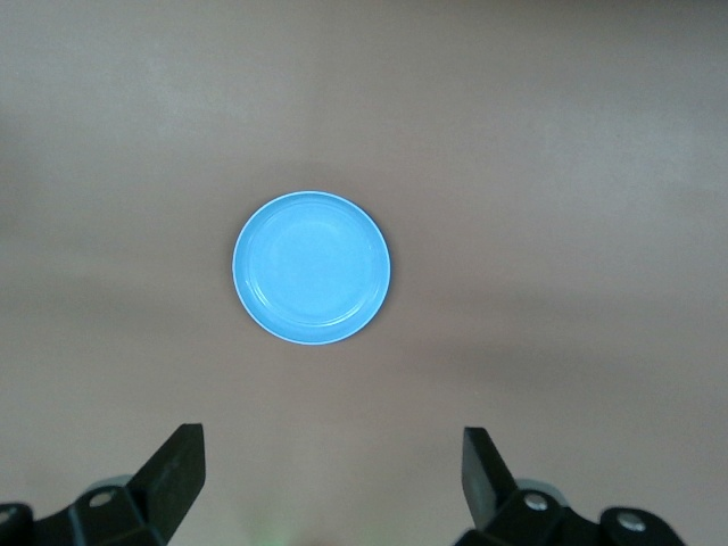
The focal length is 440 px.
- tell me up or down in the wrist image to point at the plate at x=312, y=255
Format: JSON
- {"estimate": "up"}
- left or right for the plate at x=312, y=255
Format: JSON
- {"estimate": "left"}
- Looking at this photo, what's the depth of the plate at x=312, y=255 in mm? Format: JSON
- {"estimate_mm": 569}
